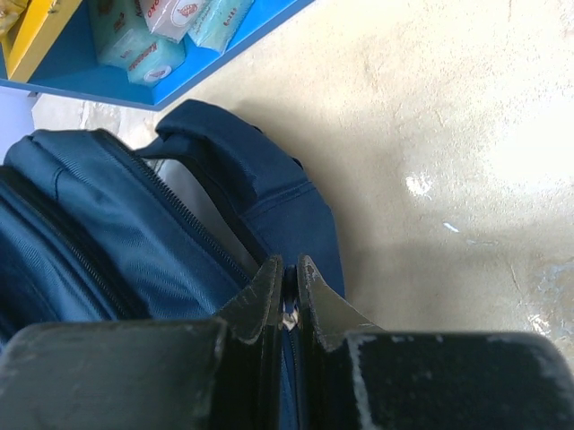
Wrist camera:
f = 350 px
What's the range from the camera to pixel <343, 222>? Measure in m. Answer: 0.269 m
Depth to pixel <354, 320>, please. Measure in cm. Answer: 8.2 cm
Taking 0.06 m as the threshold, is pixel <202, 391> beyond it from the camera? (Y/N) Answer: N
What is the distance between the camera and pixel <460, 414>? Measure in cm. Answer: 2.9 cm
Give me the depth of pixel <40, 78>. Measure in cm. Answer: 30.4 cm
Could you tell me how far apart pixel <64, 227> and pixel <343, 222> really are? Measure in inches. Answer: 7.1 in
